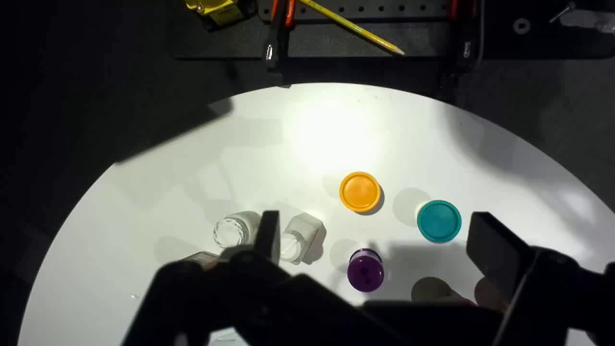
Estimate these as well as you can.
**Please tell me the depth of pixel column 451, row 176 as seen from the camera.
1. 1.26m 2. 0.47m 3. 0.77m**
2

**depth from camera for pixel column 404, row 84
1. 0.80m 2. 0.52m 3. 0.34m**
2

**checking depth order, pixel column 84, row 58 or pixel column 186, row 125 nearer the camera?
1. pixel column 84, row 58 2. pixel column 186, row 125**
2

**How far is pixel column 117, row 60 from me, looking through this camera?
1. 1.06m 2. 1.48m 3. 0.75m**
2

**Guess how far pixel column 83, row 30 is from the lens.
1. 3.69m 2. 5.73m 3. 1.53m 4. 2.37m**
3

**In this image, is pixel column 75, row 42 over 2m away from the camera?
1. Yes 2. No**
2

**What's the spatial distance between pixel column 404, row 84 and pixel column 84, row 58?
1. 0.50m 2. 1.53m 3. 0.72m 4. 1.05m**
2

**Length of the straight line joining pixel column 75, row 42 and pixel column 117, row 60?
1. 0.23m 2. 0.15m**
1

